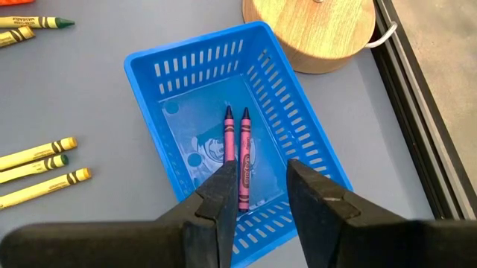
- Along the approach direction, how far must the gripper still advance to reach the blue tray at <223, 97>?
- The blue tray at <223, 97> is 0.129 meters ahead.
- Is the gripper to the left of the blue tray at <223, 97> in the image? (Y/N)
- N
